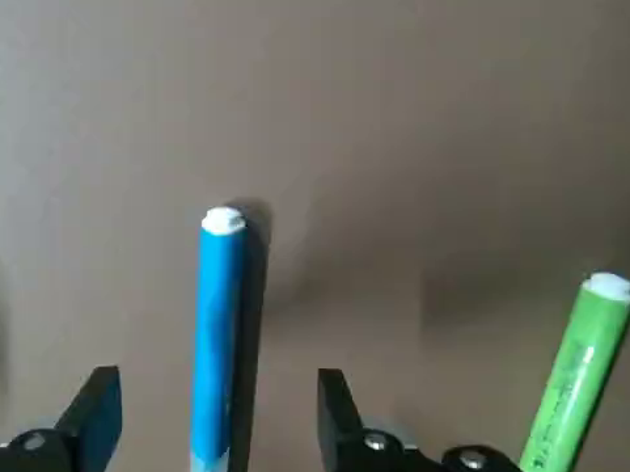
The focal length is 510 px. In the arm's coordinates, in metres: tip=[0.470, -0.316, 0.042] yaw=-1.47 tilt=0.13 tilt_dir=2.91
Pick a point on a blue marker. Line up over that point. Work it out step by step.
Blue marker: at (218, 344)
Where the gripper would land: (229, 340)
Error right in the picture ~ -0.004 m
Error up in the picture ~ -0.002 m
Picture right, in the arm's axes = (cos(yaw), sin(yaw)) = (cos(-1.47), sin(-1.47)) = (0.101, -0.995)
Picture up, in the arm's axes = (-sin(yaw), cos(yaw)) = (0.995, 0.101)
Move = error right * picture right + error up * picture up = -0.004 * (0.101, -0.995) + (-0.002) * (0.995, 0.101) = (-0.002, 0.004) m
New position = tip + move = (0.470, -0.316) + (-0.002, 0.004) = (0.468, -0.312) m
Distance to move = sqrt((-0.002)**2 + 0.004**2) = 0.004 m
Already lined up (within 0.02 m)? 0.004 < 0.02, so yes
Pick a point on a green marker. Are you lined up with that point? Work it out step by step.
Green marker: at (578, 383)
Where the gripper would land: (229, 340)
Error right in the picture ~ 0.126 m
Error up in the picture ~ -0.016 m
Picture right, in the arm's axes = (cos(yaw), sin(yaw)) = (cos(-1.47), sin(-1.47)) = (0.101, -0.995)
Picture up, in the arm's axes = (-sin(yaw), cos(yaw)) = (0.995, 0.101)
Move = error right * picture right + error up * picture up = 0.126 * (0.101, -0.995) + (-0.016) * (0.995, 0.101) = (-0.003, -0.127) m
New position = tip + move = (0.470, -0.316) + (-0.003, -0.127) = (0.467, -0.443) m
Distance to move = sqrt((-0.003)**2 + (-0.127)**2) = 0.127 m
Lined up (within 0.02 m)? 0.127 >= 0.02, so no
